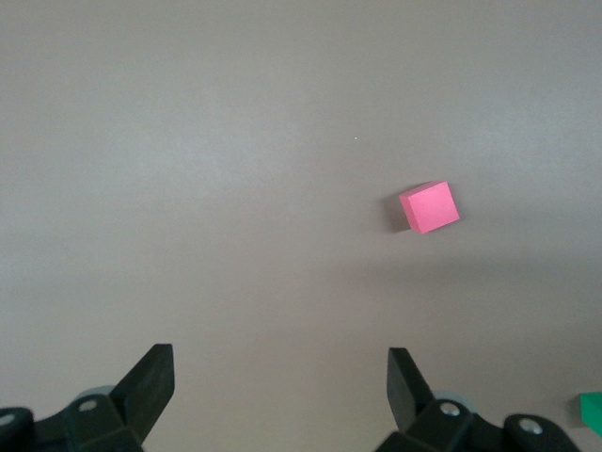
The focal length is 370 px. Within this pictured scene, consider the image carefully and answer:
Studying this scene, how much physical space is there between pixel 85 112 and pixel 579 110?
2.571 feet

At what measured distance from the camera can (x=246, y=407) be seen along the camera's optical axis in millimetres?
648

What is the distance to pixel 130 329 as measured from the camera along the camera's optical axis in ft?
2.096

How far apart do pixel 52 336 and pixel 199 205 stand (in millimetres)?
365

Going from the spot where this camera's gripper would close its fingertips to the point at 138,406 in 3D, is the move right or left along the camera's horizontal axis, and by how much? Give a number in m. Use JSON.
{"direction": "left", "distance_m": 0.045}

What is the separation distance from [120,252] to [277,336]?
30.4cm

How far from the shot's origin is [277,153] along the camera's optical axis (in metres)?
0.586

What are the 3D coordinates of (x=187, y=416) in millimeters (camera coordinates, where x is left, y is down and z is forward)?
(211, 338, 656)

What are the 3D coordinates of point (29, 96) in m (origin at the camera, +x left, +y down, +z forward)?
(0.450, -0.219, 0.593)

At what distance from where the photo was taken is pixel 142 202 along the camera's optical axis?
0.608 m

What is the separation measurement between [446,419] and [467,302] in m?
0.560

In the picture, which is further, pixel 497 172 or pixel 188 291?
pixel 188 291

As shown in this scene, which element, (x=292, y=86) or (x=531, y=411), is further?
(x=531, y=411)

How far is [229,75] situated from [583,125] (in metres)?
0.557

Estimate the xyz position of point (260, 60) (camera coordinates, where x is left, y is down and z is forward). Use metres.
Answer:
(0.069, -0.265, 0.568)

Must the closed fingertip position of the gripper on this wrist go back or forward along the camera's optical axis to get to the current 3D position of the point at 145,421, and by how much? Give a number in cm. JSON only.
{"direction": "back", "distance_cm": 3.5}

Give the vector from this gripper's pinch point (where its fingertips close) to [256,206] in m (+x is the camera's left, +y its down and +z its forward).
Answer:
(0.068, -0.100, 0.435)

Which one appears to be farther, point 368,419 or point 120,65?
point 368,419

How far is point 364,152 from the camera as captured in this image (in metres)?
0.580

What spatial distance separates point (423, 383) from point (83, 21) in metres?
0.708

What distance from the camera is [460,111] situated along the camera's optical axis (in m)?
0.565

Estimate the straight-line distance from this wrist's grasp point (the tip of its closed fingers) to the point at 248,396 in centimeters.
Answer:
54.2

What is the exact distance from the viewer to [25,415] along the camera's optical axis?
9.9 centimetres

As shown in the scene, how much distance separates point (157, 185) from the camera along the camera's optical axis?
1.977ft

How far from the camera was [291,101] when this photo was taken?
0.575 m
